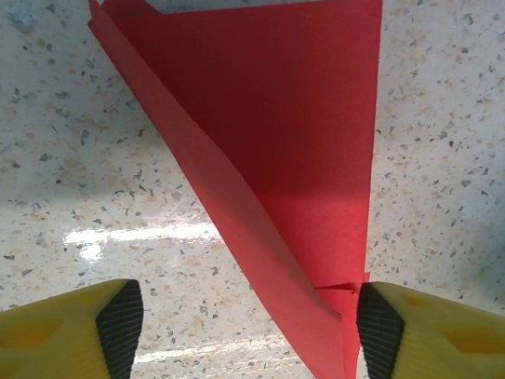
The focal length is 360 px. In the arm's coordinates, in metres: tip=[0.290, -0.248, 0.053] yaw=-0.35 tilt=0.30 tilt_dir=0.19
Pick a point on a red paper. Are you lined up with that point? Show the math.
Red paper: pixel (258, 95)
Where the gripper would land: (223, 229)
Error right in the image ~ 0.013 m
Error up in the image ~ 0.046 m
Image right, in the arm's axes = (cos(yaw), sin(yaw)) = (cos(-0.35), sin(-0.35)) = (0.939, -0.343)
Image up, in the arm's axes = (-sin(yaw), cos(yaw)) = (0.343, 0.939)
Move = error right * image right + error up * image up = 0.013 * (0.939, -0.343) + 0.046 * (0.343, 0.939) = (0.028, 0.039) m
New position = tip + move = (0.290, -0.248) + (0.028, 0.039) = (0.318, -0.209) m
Length of the move = sqrt(0.028**2 + 0.039**2) = 0.048 m
Lined up (within 0.02 m)? 0.048 >= 0.02, so no
